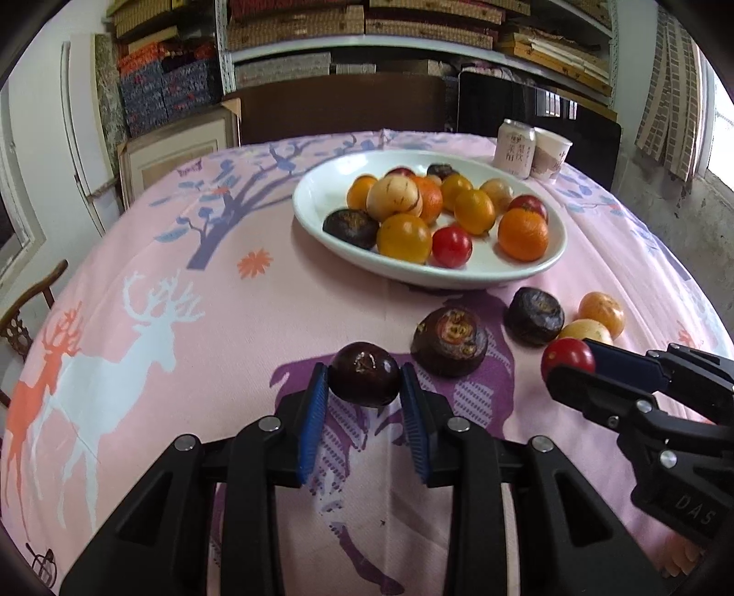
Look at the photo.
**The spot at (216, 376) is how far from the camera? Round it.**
The spot at (216, 376) lies at roughly 15 centimetres from the camera.

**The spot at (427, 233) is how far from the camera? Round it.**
The spot at (427, 233) lies at roughly 18 centimetres from the camera.

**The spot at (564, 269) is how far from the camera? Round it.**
The spot at (564, 269) lies at roughly 21 centimetres from the camera.

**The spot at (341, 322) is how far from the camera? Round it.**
The spot at (341, 322) lies at roughly 18 centimetres from the camera.

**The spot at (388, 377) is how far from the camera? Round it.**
The spot at (388, 377) lies at roughly 11 centimetres from the camera.

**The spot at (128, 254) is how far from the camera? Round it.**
The spot at (128, 254) lies at roughly 23 centimetres from the camera.

